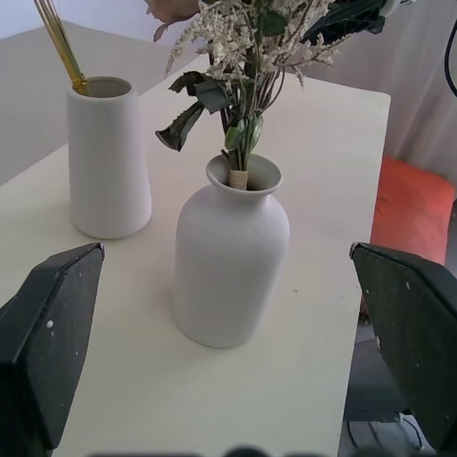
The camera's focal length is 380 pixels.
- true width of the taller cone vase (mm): 66
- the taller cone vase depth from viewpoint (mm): 317
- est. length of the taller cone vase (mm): 146
